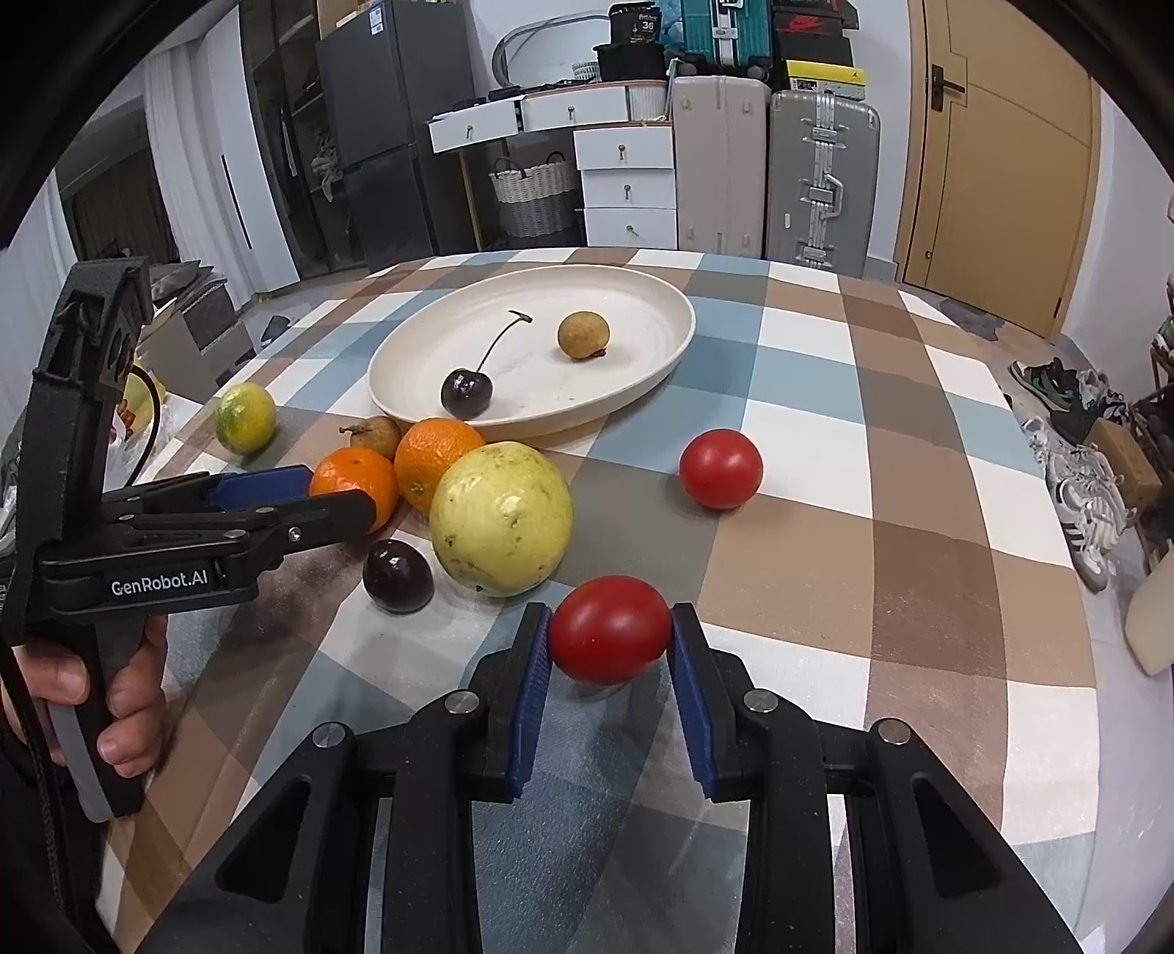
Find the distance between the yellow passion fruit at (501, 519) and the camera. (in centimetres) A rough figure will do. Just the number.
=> 15
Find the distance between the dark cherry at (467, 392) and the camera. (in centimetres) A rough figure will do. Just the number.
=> 25
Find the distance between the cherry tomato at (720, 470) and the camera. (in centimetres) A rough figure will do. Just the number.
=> 19
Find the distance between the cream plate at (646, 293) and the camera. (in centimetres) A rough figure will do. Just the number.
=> 33
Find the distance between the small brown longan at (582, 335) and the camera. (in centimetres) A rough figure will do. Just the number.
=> 28
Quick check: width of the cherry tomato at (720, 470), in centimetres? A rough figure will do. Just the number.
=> 4
